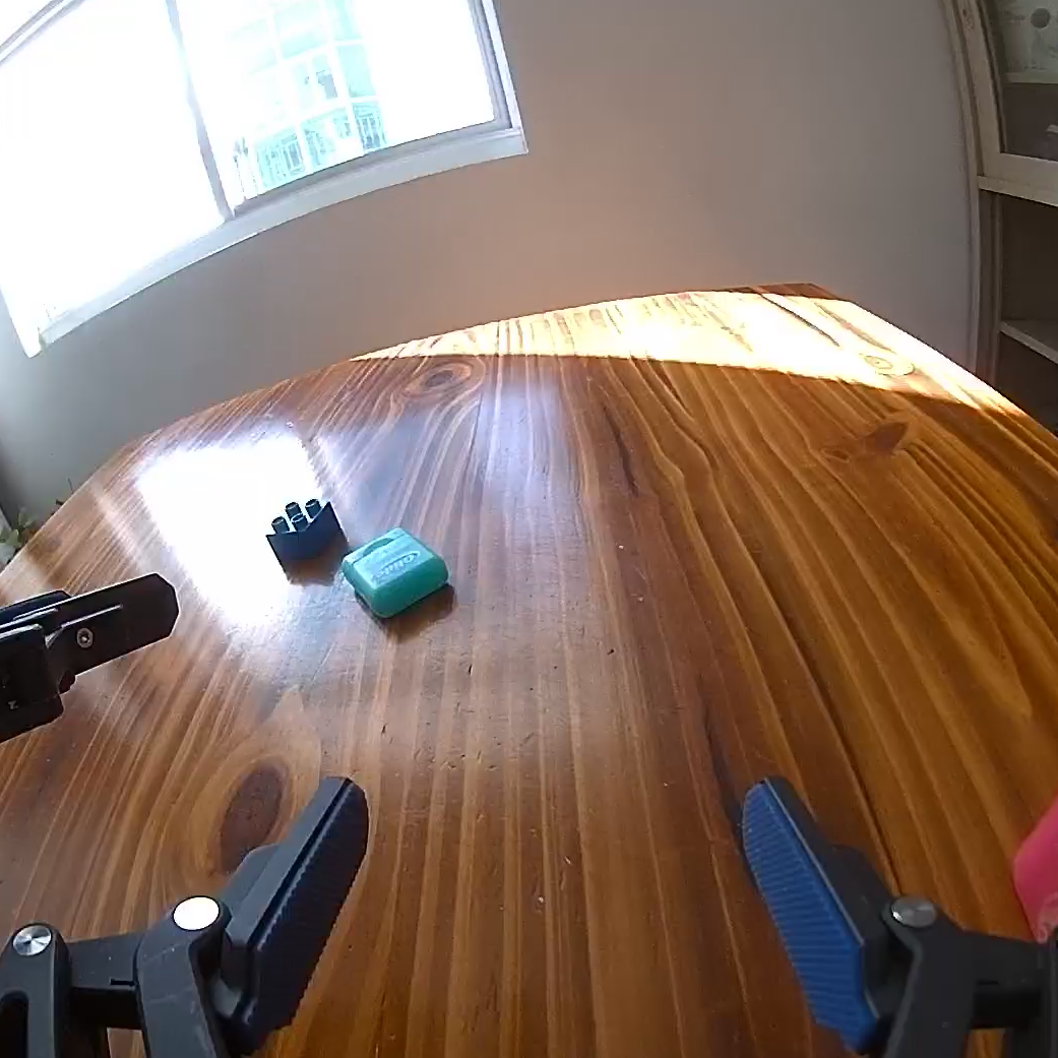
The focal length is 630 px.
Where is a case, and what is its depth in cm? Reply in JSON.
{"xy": [394, 571], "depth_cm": 27.7}
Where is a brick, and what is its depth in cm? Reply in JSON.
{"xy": [302, 529], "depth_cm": 33.0}
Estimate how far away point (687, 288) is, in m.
1.105
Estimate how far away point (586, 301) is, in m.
1.130
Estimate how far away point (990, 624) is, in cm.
20.5
